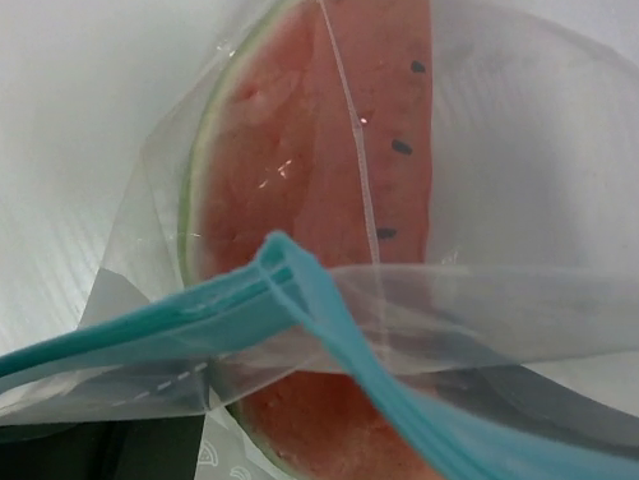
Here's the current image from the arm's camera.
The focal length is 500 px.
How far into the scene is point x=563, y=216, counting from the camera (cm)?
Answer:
15.6 centimeters
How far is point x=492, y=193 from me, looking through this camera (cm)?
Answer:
15.5 centimeters
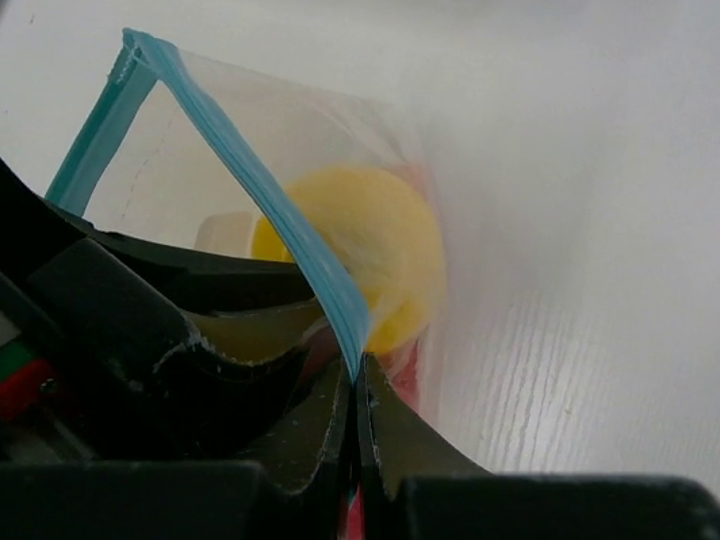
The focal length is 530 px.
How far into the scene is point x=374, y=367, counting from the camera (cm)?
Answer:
12.8 centimeters
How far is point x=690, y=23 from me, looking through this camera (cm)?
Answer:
30.8 centimeters
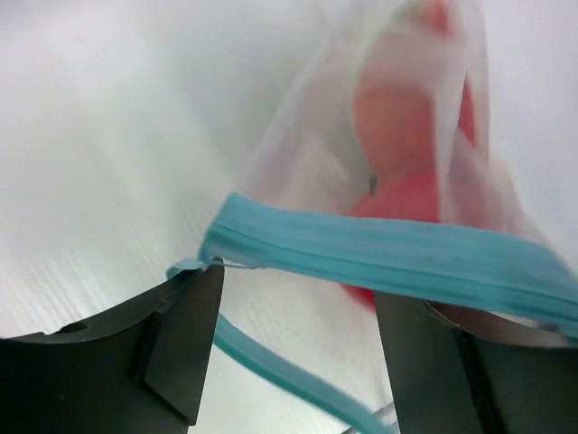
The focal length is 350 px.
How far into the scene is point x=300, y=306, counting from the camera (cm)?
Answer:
24.0 centimeters
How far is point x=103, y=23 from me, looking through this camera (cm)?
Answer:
20.7 centimeters
